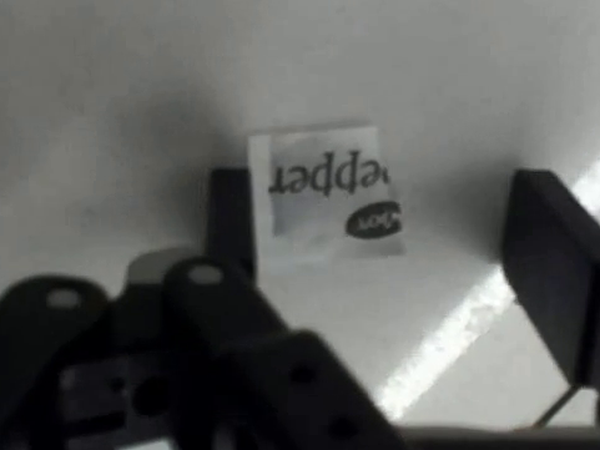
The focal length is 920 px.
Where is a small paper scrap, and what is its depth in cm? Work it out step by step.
Pixel: (327, 211)
Edges: (320, 130), (332, 259)
Apparent size = sqrt((332 - 320)**2 + (259 - 130)**2) = 130 px
Actual size ~ 2.4 cm
Depth = focal length * actual size / apparent size = 920 * 2.4 / 130 = 17.0 cm
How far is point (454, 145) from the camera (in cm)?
16.7
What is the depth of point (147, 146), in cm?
16.4
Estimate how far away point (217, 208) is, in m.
0.146
